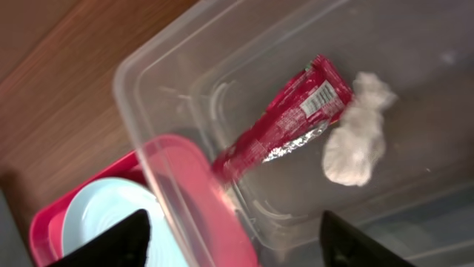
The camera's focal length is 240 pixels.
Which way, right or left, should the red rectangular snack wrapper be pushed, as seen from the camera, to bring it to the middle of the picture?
left
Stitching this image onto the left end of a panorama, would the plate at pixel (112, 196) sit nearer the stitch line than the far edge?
no
